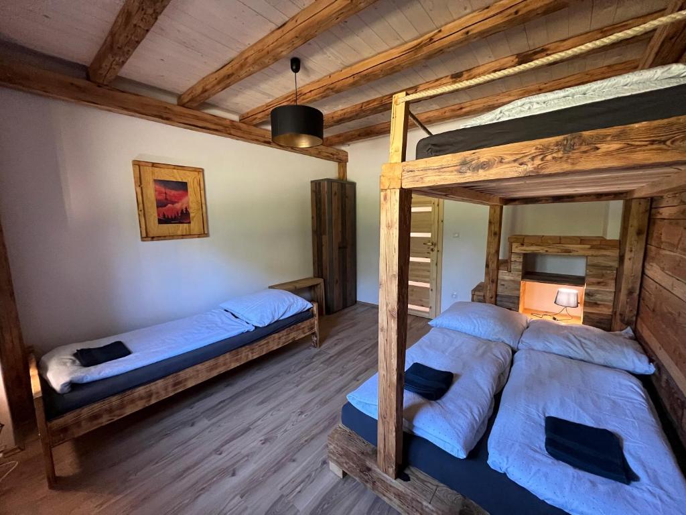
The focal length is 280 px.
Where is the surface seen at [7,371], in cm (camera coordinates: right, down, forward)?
(-246, 84, 202)

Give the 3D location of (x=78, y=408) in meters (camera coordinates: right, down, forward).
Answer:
(-1.61, 0.92, 1.68)

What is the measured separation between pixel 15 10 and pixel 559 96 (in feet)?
9.45

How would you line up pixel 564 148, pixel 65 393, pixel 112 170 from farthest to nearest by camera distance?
pixel 112 170 > pixel 65 393 > pixel 564 148

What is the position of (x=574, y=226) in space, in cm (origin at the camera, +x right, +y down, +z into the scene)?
(253, -34, 301)

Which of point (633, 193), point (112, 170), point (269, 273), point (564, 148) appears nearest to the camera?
point (564, 148)

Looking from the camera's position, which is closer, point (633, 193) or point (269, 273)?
point (633, 193)

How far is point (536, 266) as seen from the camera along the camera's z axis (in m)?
3.24

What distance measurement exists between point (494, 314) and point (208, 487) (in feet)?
8.03

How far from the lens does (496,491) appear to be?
3.83 ft

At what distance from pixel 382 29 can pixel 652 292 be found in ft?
8.54

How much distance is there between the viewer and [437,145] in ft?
3.99

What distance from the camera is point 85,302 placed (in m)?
2.39

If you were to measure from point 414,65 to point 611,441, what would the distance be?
103 inches

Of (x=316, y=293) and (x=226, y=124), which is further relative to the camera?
(x=316, y=293)

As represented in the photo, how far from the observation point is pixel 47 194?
2168mm

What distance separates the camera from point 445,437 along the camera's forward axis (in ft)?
4.35

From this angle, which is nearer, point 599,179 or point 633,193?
point 599,179

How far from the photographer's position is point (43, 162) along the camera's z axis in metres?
2.14

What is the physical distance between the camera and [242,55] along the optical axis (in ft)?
6.79

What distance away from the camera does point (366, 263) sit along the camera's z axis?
474cm

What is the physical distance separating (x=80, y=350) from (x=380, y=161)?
13.4ft

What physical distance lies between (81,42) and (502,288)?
4.11 m
